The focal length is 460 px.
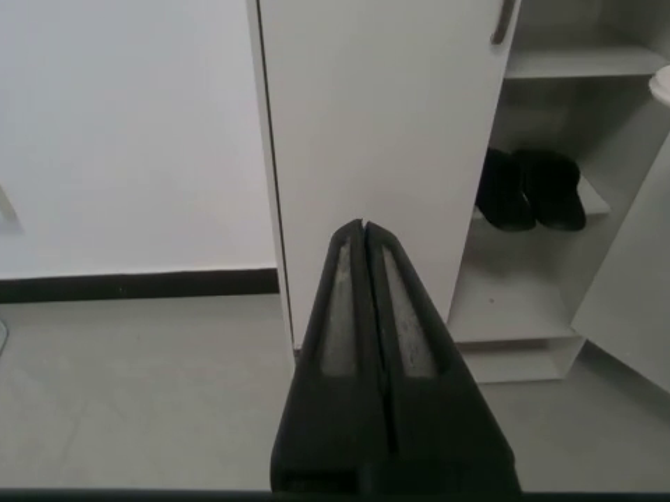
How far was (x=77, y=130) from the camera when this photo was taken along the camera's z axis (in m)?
0.882

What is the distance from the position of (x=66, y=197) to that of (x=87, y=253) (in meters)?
0.157

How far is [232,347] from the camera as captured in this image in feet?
3.465

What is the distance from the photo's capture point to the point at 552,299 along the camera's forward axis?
0.958m

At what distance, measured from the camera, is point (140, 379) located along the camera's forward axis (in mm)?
993

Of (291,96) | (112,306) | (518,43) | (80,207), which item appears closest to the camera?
(291,96)

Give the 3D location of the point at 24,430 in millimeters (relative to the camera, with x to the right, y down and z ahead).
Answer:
(-636, 367, 905)

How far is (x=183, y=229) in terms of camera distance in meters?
1.045

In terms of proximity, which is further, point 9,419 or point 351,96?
point 9,419

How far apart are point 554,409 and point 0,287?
1.328m

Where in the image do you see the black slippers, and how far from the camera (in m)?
[531,188], 0.812 m

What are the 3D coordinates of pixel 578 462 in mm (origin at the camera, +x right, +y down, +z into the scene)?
(470, 409, 879)

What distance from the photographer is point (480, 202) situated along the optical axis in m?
0.787

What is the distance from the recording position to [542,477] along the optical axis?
856 millimetres

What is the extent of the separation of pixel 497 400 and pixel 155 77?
36.90 inches

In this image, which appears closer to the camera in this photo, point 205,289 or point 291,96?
point 291,96

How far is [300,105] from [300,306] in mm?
355

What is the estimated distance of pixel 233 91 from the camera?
854 mm
